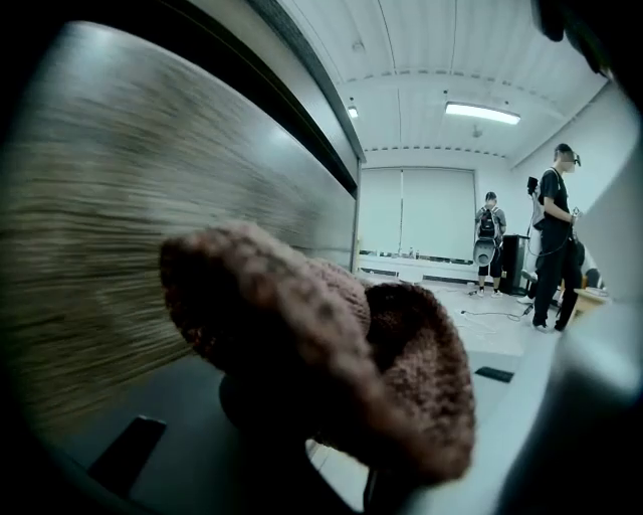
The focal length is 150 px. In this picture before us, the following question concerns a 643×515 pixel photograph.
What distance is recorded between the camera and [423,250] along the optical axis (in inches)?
121.15

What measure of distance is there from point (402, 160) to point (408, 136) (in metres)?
0.656

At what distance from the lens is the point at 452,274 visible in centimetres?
268.1

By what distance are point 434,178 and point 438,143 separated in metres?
0.799

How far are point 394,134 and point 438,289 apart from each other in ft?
10.074

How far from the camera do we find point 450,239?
9.159 ft

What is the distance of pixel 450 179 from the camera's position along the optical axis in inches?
104.47

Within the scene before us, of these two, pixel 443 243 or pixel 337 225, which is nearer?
pixel 337 225

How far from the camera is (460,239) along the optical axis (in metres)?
2.686

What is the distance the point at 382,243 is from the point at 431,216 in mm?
1304

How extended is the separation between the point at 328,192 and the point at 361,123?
3.320m

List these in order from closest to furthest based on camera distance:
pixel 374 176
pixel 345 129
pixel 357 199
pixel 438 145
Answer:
pixel 345 129
pixel 357 199
pixel 438 145
pixel 374 176

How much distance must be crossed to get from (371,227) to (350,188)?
11.802 feet

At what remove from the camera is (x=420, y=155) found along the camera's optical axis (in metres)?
2.772

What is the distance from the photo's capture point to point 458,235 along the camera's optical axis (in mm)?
2705

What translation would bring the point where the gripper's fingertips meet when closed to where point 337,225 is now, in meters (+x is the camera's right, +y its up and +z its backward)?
(0.006, 0.087, -0.053)

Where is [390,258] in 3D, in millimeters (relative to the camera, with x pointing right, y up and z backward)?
(1512, -26, -3323)

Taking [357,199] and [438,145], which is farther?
[438,145]

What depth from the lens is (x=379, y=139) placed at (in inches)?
105.50

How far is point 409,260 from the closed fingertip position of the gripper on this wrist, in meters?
3.524

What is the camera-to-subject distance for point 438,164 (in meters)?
2.636

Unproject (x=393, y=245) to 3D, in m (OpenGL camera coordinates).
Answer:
(1.614, 0.256, -3.374)

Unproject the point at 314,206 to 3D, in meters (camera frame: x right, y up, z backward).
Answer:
(-0.008, 0.041, -0.119)

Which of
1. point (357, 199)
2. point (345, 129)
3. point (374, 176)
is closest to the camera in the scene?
point (345, 129)
